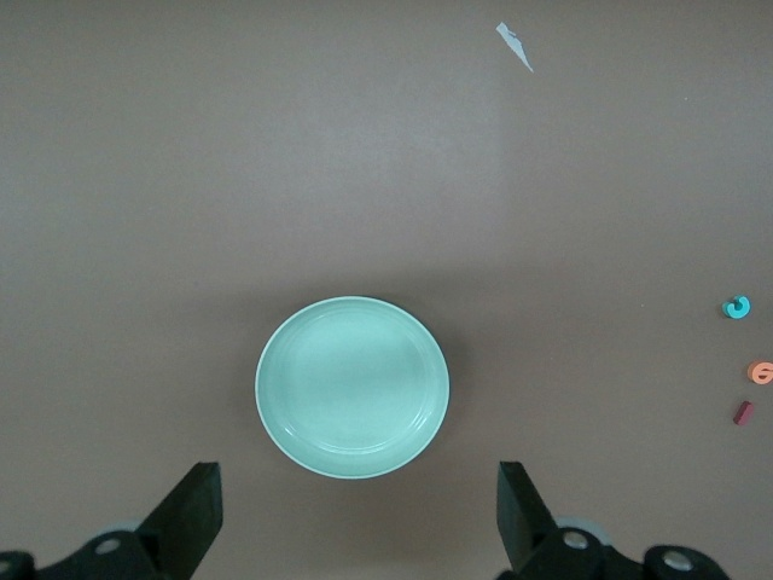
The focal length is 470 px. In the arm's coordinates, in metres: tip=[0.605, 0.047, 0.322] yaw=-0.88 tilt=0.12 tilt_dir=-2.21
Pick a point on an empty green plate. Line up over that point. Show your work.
Empty green plate: at (353, 386)
Spot straight below the gripper: (370, 290)
Offset right in the image ≈ -0.021 m
Offset up in the image ≈ -0.101 m
Image right, in the arm's axes = (cos(yaw), sin(yaw)) = (cos(-0.88), sin(-0.88)) = (0.637, -0.771)
Image up, in the arm's axes = (-sin(yaw), cos(yaw)) = (0.771, 0.637)
Move = offset right × image right + offset up × image up = -0.021 × (0.637, -0.771) + (-0.101) × (0.771, 0.637) = (-0.091, -0.048) m
New position = tip + move = (0.605, 0.047) + (-0.091, -0.048) = (0.514, -0.001) m
Length of the move = √((-0.091)² + (-0.048)²) = 0.103 m
Lined up already (within 0.02 m)? 0.103 ≥ 0.02, so no
